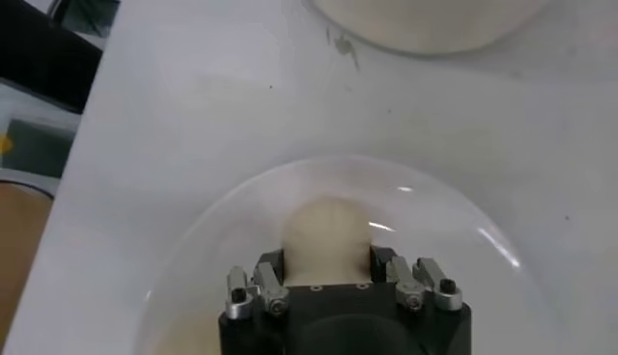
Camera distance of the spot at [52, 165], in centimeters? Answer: The depth is 74.6 centimeters.
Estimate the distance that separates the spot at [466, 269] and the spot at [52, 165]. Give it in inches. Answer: Somewhere around 35.2 inches.
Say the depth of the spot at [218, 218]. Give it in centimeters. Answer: About 24.6 centimeters.
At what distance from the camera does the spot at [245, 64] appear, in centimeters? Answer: Around 29.6 centimeters.
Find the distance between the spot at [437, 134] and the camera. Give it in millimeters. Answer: 297 millimeters.
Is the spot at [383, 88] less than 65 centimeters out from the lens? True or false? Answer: True
